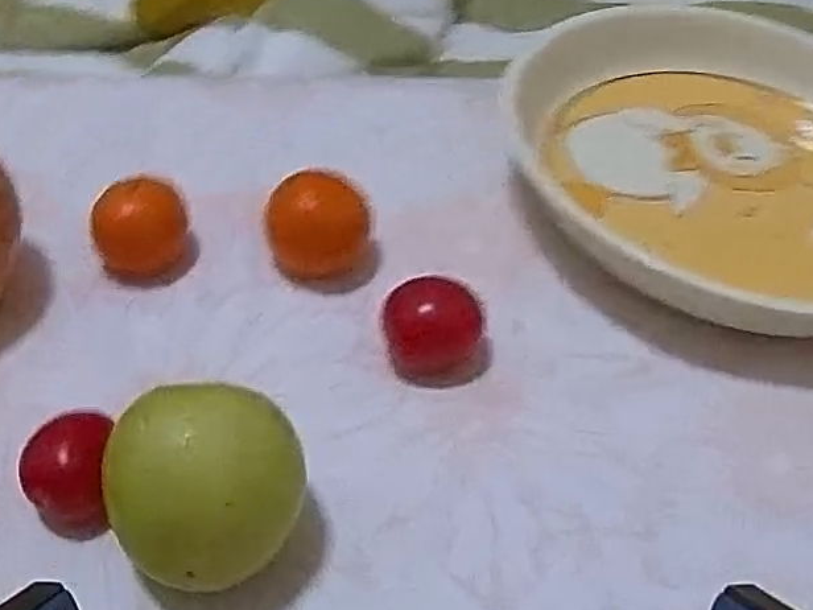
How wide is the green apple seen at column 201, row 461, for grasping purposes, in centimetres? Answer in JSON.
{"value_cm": 5.2}
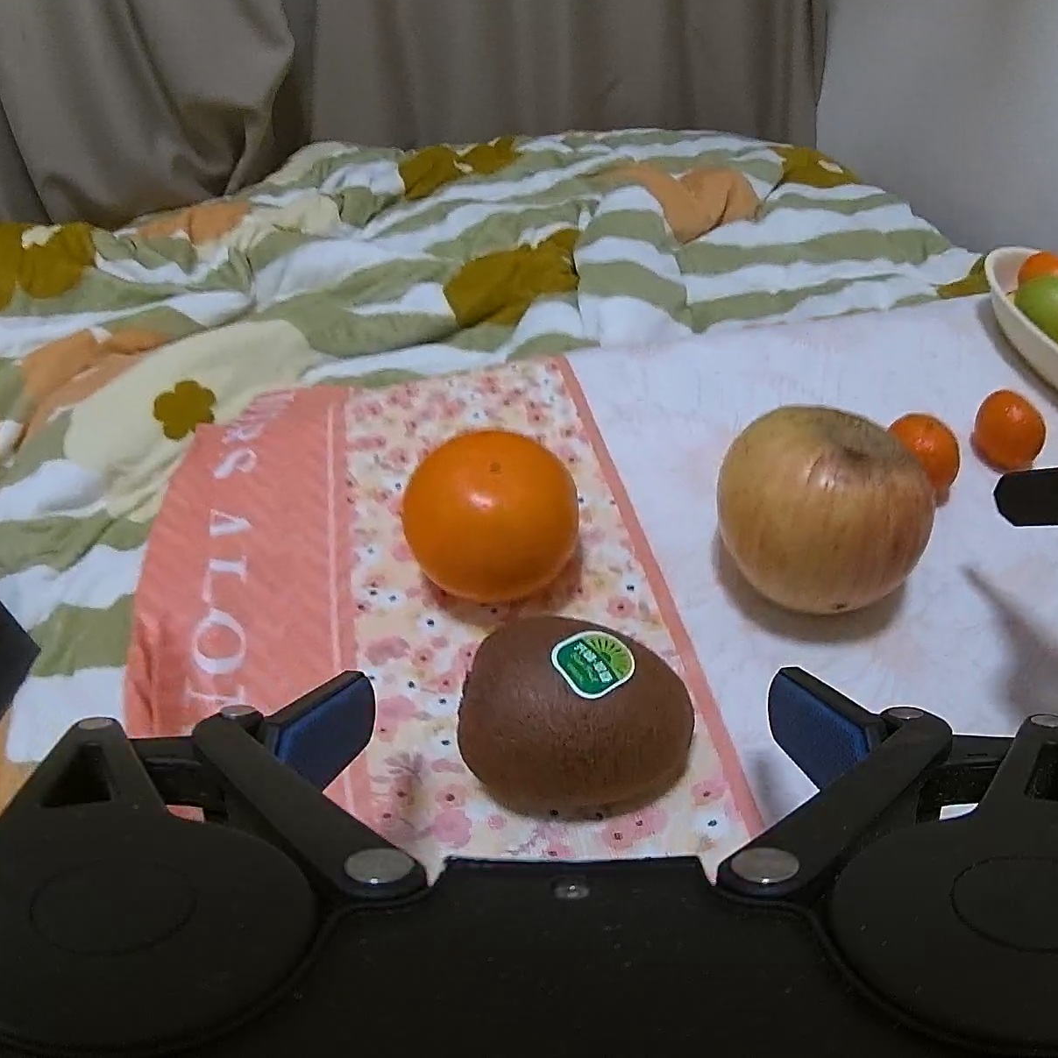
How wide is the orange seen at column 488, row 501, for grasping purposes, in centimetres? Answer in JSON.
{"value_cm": 5.7}
